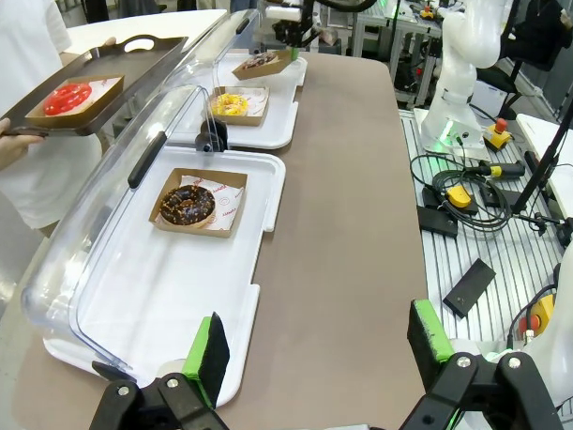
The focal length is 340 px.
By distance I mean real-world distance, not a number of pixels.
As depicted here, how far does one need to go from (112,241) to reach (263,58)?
0.61 metres

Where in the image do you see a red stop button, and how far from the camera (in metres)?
[498, 136], 0.940 metres

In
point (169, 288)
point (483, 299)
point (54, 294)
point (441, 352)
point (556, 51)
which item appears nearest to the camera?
point (441, 352)

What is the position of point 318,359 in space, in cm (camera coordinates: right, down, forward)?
(4.2, 19.0, 42.1)

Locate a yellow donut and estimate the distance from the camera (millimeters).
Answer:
(229, 103), 759 millimeters

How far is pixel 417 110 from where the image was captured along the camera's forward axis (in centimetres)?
108.0

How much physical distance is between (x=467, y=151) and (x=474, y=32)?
37.6 cm

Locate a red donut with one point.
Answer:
[67,97]

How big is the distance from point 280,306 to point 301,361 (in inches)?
3.40

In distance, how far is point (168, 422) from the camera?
0.09 metres

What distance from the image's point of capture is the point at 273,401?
1.254 ft

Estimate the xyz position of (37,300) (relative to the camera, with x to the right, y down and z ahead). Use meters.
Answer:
(-0.265, 0.091, 0.284)

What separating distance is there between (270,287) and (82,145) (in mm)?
580

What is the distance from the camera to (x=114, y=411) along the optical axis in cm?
7.5

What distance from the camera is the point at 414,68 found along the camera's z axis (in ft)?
8.24

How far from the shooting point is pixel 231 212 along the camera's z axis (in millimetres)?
571

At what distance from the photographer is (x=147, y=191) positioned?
0.60m

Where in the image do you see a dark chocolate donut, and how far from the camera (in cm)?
(186,203), 55.2 cm

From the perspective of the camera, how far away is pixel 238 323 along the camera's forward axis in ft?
1.41

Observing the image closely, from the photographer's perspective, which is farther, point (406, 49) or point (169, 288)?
point (406, 49)

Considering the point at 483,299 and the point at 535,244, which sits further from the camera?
the point at 535,244
